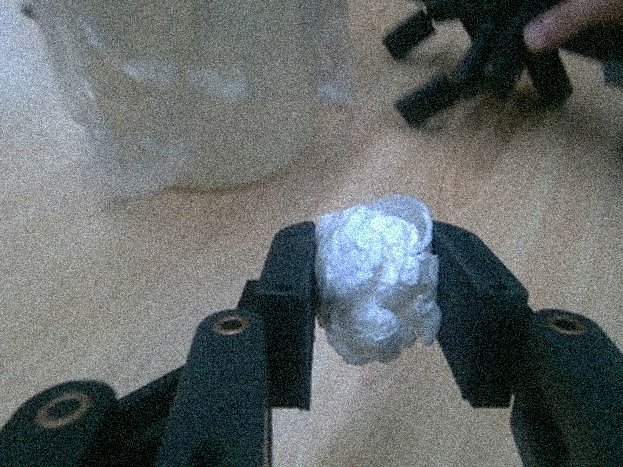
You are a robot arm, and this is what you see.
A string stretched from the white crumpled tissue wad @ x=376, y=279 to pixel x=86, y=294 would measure 6.4 inches.
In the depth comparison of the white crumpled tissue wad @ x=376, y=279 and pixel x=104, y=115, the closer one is the white crumpled tissue wad @ x=376, y=279.
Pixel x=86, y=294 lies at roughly 7.8 inches from the camera.
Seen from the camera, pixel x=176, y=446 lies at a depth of 1.9 inches.
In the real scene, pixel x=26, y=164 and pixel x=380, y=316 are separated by 9.8 inches, point to point.
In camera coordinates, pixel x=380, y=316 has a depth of 3.5 inches.
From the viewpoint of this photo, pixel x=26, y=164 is 9.8 inches away.
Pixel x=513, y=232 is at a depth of 9.5 inches.
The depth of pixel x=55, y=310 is 7.6 inches.
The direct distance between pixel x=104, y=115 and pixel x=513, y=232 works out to 9.0 inches.
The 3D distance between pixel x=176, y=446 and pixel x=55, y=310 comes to 6.9 inches.
